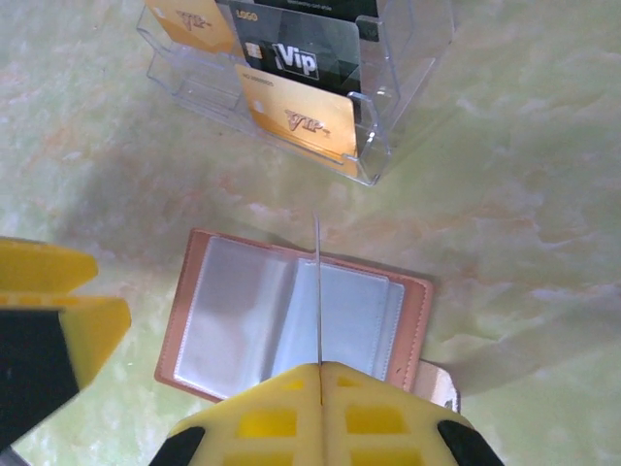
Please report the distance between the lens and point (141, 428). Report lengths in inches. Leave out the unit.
10.8
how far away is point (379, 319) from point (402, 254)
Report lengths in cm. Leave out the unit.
3.8
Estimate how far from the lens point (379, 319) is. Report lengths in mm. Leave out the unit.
208
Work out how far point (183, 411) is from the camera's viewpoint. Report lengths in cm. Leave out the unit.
25.9
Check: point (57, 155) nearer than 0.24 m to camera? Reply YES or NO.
NO
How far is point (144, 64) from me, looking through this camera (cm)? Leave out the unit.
34.5
